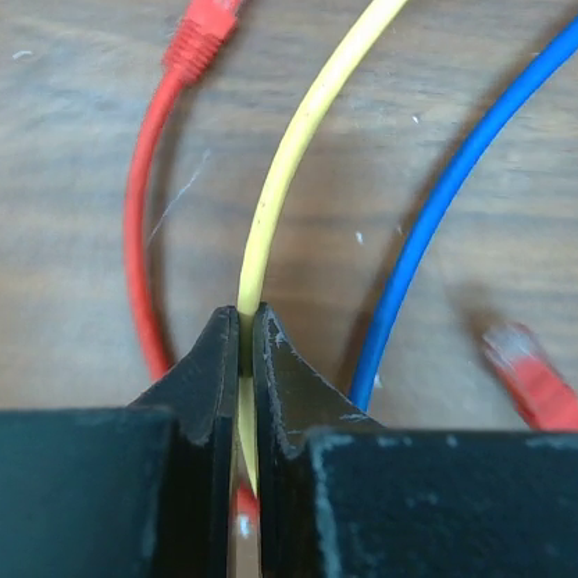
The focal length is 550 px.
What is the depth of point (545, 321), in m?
0.16
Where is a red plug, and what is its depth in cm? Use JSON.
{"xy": [548, 403], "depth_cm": 15.5}
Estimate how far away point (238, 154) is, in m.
0.17
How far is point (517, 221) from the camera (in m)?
0.16
